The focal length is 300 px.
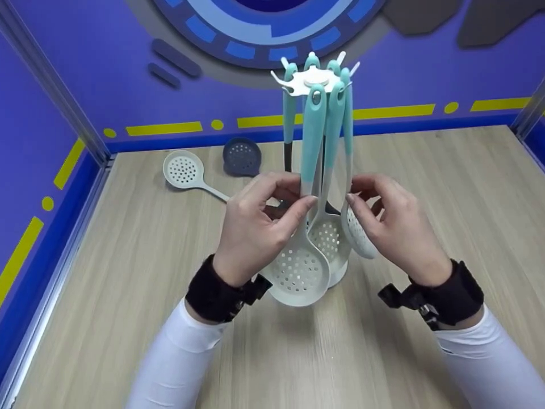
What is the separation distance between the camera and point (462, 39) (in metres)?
0.668

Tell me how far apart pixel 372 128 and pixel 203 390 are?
745mm

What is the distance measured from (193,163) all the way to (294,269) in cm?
46.7

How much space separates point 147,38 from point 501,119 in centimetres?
93.6

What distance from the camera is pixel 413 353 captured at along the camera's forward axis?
0.518m

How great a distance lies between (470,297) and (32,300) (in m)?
0.830

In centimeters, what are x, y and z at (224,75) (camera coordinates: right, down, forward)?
(-11.7, -31.4, 72.2)

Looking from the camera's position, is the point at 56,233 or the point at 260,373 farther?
the point at 56,233

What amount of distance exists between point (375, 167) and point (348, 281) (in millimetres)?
326

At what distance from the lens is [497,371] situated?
0.381 meters

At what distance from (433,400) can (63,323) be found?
2.217 ft

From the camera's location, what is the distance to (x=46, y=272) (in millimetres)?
702

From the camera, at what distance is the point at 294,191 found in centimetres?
37.2

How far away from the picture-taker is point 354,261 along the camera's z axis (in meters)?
0.626

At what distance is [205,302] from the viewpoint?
0.345 meters

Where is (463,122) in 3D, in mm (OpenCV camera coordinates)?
(534, -229, 850)

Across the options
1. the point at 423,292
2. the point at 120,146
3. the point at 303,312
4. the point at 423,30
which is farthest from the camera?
the point at 120,146

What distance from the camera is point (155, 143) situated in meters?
0.876

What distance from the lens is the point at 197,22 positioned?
63.2 cm

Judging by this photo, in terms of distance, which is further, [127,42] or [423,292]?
[127,42]

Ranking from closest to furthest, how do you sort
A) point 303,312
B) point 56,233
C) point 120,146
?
point 303,312
point 56,233
point 120,146

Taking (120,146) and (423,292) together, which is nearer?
(423,292)

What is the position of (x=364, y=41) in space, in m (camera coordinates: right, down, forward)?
(0.206, -0.368, 0.675)
